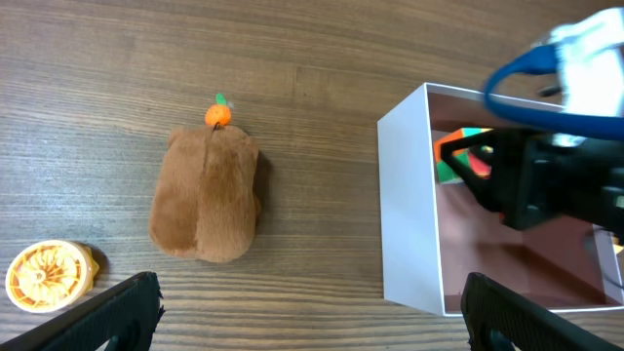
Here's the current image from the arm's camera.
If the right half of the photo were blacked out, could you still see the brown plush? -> Yes
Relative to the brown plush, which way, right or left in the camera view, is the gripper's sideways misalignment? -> Right
